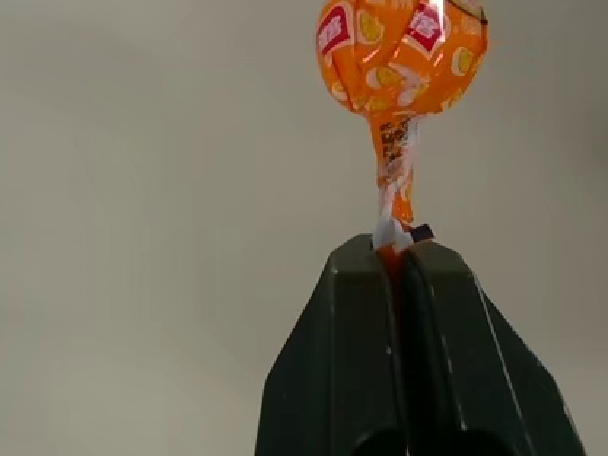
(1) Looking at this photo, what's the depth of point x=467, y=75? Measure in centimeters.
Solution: ~9.7 cm
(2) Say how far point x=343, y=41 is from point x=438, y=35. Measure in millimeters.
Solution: ~16 mm
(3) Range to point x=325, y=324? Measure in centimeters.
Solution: ~6.8 cm
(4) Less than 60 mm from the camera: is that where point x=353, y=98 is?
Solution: no
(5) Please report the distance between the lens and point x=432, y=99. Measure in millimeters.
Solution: ~95 mm
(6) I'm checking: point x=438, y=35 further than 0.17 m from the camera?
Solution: no
